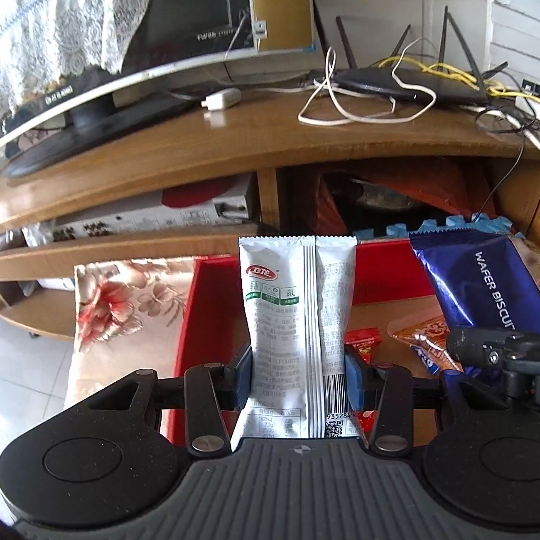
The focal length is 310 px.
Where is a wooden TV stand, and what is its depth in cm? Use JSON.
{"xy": [261, 141], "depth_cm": 28.5}
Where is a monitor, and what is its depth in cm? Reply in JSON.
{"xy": [95, 83], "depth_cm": 35.8}
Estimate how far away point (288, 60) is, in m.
0.547
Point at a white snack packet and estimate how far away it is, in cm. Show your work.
Pixel: (298, 316)
Endpoints: (250, 337), (343, 337)
Size in pixels = 343 − 250 = 93 px
Physical size ≈ 4.2 cm
Distance from the camera = focal length × physical size ÷ size in pixels = 310 × 4.2 ÷ 93 = 14.0 cm
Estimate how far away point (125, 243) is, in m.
0.317
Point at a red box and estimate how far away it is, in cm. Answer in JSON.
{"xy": [190, 316], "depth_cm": 21.4}
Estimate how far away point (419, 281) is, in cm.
28.2
